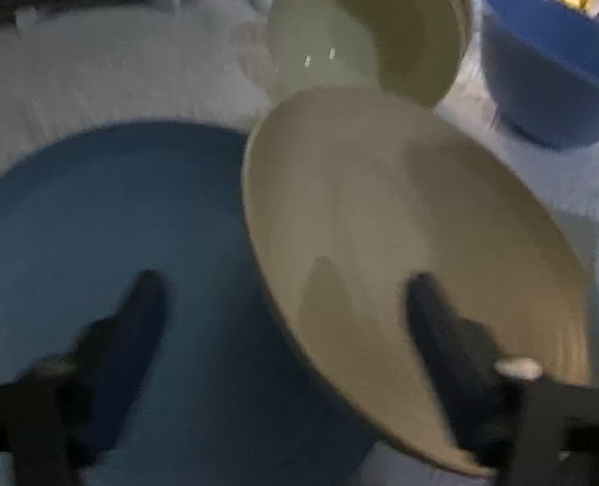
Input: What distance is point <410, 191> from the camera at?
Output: roughly 0.199 metres
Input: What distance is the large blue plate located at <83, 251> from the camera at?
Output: roughly 0.181 metres
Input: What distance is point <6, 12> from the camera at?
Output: roughly 0.278 metres
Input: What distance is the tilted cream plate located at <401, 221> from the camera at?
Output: roughly 0.190 metres
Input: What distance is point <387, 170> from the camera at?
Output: roughly 0.198 metres
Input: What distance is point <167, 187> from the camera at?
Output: roughly 0.209 metres
